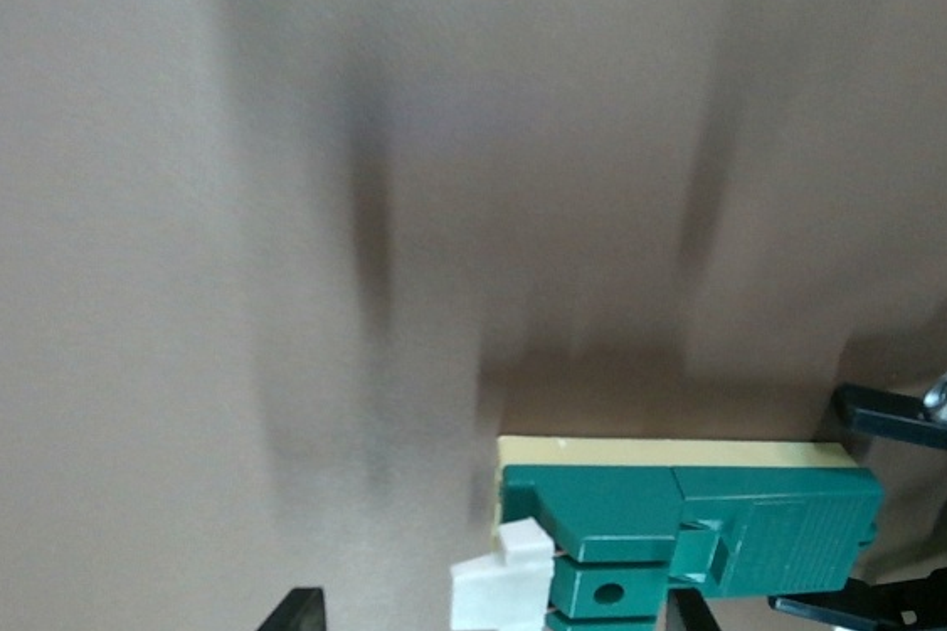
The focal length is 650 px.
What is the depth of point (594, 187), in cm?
17.1
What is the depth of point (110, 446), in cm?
18.9
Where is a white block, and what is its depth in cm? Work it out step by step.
Pixel: (503, 586)
Endpoints: (453, 579), (550, 579)
Apparent size = 550 - 453 = 97 px
Actual size ≈ 2.5 cm
Depth = focal length * actual size / apparent size = 650 * 2.5 / 97 = 16.8 cm
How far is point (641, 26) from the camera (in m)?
0.15
